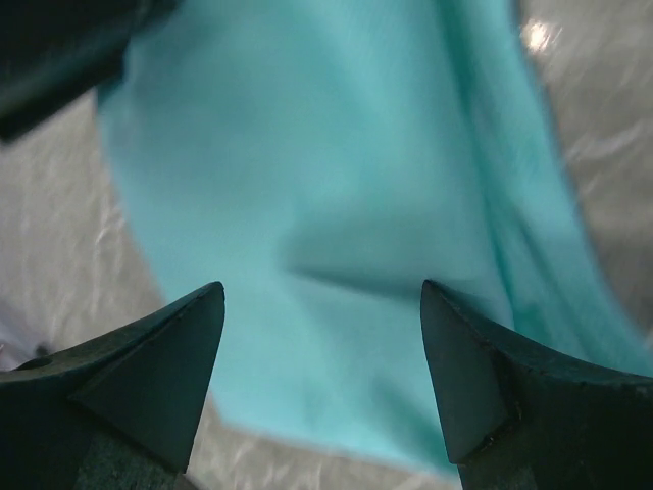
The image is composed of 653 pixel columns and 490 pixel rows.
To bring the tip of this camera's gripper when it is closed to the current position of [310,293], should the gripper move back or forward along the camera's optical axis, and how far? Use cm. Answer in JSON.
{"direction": "forward", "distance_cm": 2.4}

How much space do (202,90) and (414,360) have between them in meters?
0.145

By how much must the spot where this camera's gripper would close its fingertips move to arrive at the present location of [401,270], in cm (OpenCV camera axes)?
(3.0, -0.8, 0.1)

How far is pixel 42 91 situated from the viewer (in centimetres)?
19.3

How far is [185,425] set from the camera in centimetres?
11.1

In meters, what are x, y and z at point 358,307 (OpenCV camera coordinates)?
(0.010, 0.026, 0.164)

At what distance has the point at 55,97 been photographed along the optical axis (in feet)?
0.646

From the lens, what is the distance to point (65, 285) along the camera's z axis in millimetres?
403

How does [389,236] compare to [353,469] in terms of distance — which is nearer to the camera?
[389,236]

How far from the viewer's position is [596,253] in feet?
0.408

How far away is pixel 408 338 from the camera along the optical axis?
15.7cm

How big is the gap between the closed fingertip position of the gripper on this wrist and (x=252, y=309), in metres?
0.055

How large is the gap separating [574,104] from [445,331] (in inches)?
2.98

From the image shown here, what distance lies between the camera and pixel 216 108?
0.173 metres

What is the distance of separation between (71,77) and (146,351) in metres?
0.177

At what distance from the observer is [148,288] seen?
0.988 feet

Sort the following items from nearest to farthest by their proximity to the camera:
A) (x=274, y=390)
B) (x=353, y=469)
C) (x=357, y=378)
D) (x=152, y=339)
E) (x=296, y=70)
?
(x=152, y=339)
(x=296, y=70)
(x=357, y=378)
(x=274, y=390)
(x=353, y=469)

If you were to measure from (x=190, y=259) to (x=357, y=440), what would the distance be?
0.389 feet

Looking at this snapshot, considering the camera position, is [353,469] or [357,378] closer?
[357,378]

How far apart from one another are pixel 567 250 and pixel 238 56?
142mm

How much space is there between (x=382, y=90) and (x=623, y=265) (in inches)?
3.70

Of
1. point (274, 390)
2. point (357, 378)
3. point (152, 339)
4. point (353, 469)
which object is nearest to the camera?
point (152, 339)

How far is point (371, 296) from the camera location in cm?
16.0

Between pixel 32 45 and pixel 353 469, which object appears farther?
pixel 353 469

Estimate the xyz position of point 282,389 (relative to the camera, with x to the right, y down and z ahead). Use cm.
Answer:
(-2.5, 7.1, 19.4)

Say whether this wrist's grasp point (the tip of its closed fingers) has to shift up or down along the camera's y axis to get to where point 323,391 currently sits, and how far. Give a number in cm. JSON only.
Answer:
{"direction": "down", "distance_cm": 4.9}

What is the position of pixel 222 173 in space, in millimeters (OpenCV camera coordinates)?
(-50, -32, 181)
